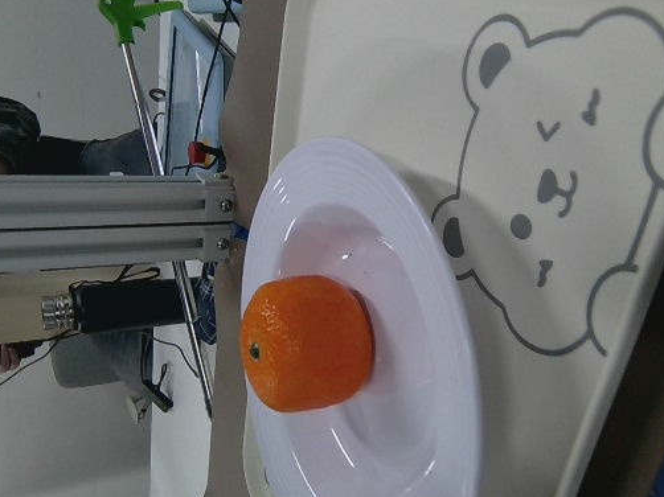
Find the real distance, not the image one, between the spot at 554,435 and the spot at 570,493. I need it in inches. Just the number. 0.8
Which of the spot at 451,127 and the spot at 554,435 is the camera farther from? spot at 451,127
Give me the range from the camera to the spot at 550,480. I need it in inches. Just the number. 8.3
What's the range from the camera to the spot at 450,139? I need it in inches. Just the number. 10.0
